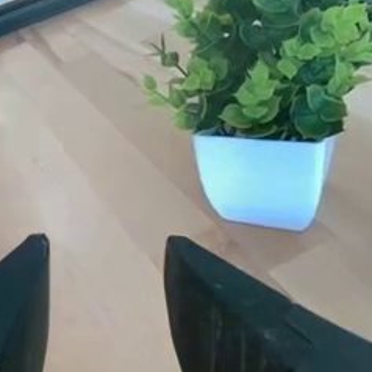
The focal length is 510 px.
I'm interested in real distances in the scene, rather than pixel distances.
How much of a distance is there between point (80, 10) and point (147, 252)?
1.558ft

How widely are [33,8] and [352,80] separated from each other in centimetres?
54.9

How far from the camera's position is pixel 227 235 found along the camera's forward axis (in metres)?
0.311

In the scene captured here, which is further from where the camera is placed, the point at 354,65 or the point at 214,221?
the point at 214,221

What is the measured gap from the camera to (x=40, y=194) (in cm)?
36.2

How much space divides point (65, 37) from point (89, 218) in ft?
1.153

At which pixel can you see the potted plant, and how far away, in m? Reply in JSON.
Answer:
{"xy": [275, 58], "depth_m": 0.242}

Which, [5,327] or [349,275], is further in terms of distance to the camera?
[349,275]

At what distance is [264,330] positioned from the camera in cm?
7.1

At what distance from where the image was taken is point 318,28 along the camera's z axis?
0.228 m

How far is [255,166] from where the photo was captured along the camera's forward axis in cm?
27.6

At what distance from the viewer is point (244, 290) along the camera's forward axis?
8.4 cm

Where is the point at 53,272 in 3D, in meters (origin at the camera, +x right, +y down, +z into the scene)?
(-0.080, 0.053, 0.300)

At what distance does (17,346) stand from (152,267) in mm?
231

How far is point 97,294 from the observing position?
284 mm

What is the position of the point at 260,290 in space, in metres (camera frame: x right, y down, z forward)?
(0.011, 0.016, 0.085)

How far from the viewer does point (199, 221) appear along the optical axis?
0.323m

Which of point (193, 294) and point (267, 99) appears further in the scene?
point (267, 99)
